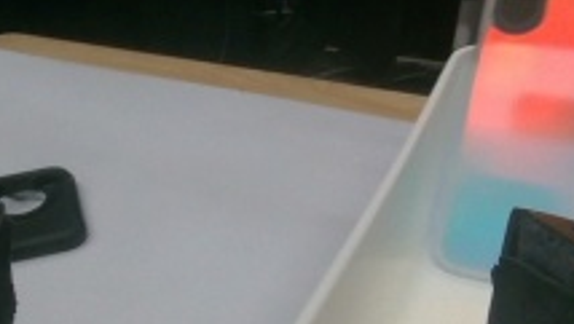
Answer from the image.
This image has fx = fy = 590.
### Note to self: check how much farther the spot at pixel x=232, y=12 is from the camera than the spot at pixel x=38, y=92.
108.1 centimetres

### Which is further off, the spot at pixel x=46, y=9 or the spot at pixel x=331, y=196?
the spot at pixel x=46, y=9

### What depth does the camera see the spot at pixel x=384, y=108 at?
51.2 centimetres

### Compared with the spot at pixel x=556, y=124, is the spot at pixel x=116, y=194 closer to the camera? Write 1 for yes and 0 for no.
0

